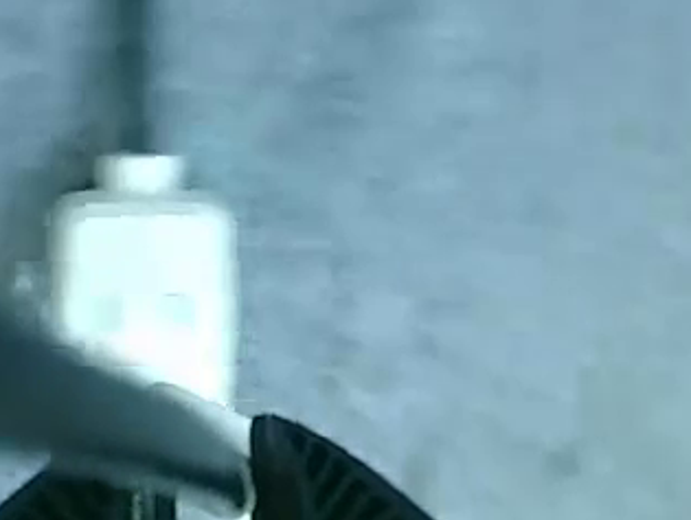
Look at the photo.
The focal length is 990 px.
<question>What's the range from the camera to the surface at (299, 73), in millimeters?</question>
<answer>About 177 mm.</answer>
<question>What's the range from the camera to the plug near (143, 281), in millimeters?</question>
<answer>About 163 mm.</answer>
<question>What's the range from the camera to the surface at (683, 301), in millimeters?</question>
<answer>About 216 mm.</answer>
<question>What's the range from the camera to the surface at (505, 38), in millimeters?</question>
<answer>About 188 mm.</answer>
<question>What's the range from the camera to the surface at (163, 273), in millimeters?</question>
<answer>About 164 mm.</answer>
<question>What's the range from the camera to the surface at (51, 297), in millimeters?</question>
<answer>About 169 mm.</answer>
